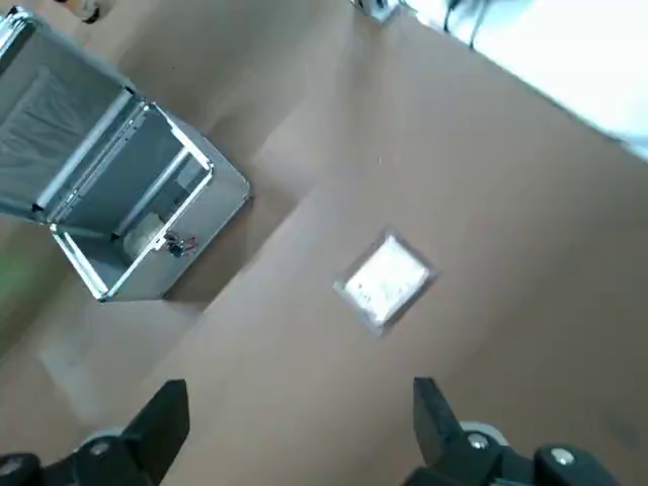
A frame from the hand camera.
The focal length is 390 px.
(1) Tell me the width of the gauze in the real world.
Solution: roughly 0.113 m
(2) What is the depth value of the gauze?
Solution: roughly 0.541 m
